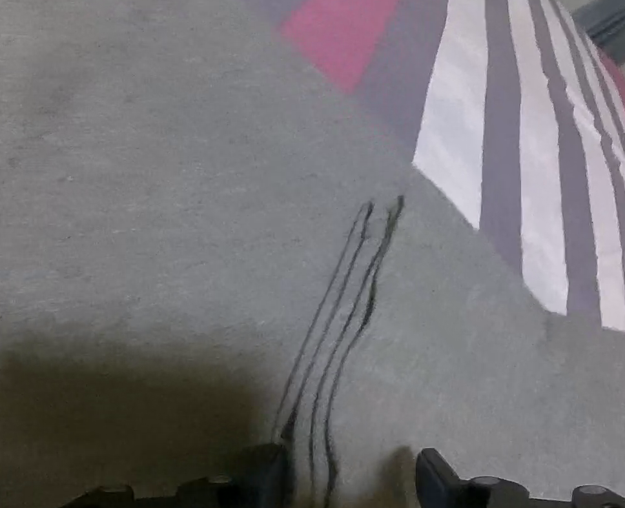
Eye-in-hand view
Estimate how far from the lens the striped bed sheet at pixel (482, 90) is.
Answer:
37.2 cm
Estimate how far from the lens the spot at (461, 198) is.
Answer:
27.6 cm
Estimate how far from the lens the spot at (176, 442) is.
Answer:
12.3 cm
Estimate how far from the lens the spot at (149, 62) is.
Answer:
17.8 cm
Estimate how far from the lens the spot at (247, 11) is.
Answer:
22.5 cm
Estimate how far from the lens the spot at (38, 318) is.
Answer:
11.7 cm
